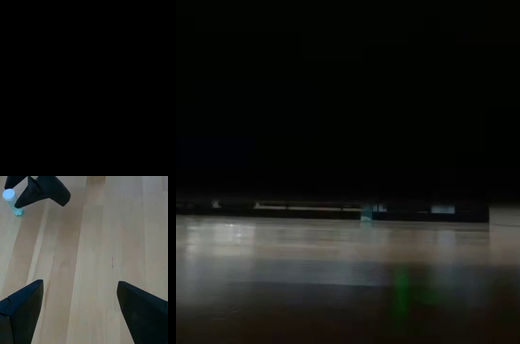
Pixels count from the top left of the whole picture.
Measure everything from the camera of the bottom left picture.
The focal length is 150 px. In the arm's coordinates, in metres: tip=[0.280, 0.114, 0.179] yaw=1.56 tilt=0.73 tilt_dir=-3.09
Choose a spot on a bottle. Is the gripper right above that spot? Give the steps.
Bottle: pixel (10, 200)
Where the gripper would land: (78, 309)
Offset right in the picture ≈ -0.133 m
Offset up in the picture ≈ 0.210 m
Picture right, in the arm's axes = (cos(yaw), sin(yaw)) = (cos(1.56), sin(1.56)) = (0.011, 1.000)
Picture up, in the arm's axes = (-sin(yaw), cos(yaw)) = (-1.000, 0.011)
Move = offset right · picture right + offset up · picture up = -0.133 · (0.011, 1.000) + 0.210 · (-1.000, 0.011) = (-0.211, -0.131) m
Target = tip + move = (0.280, 0.114) + (-0.211, -0.131) = (0.069, -0.017) m
Length of the move = √((-0.211)² + (-0.131)²) = 0.248 m
Lined up (within 0.02 m)? 0.248 ≥ 0.02, so no
